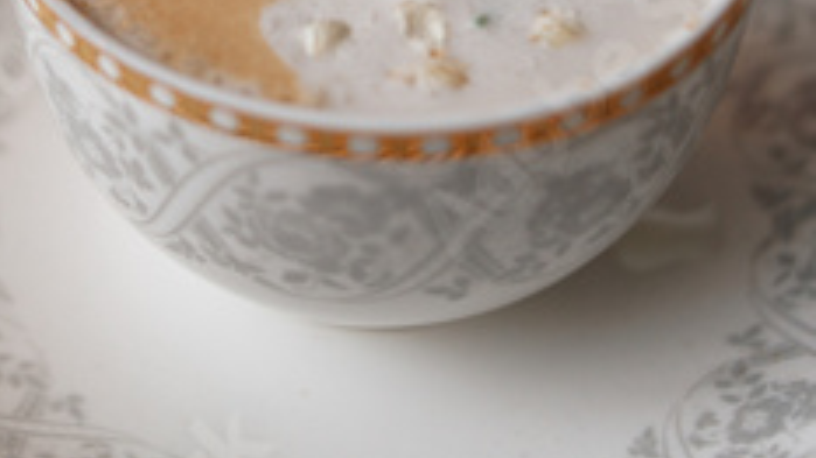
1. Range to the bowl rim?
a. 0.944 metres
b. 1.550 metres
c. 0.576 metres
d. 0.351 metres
d
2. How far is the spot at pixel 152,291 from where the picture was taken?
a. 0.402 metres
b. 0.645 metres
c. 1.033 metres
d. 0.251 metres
a
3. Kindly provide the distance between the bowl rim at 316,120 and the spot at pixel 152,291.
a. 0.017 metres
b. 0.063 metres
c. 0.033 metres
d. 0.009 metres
b
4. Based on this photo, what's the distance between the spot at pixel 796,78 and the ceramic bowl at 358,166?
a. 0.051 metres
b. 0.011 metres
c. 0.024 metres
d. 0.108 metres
d
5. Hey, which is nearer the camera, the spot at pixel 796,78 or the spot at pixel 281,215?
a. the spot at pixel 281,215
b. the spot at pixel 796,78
a
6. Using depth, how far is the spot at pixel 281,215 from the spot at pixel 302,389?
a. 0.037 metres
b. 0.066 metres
a
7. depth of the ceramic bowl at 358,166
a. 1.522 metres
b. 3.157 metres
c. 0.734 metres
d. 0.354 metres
d
